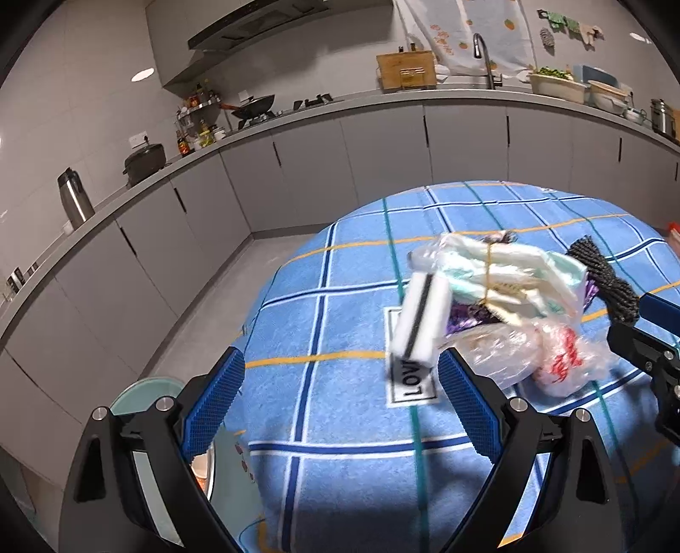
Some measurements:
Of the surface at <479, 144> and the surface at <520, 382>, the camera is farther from the surface at <479, 144>.
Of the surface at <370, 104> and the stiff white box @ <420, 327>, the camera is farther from the surface at <370, 104>.
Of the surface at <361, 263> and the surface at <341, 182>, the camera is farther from the surface at <341, 182>.
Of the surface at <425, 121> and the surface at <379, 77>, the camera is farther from the surface at <379, 77>.
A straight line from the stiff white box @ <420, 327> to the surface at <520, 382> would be 96 mm long.
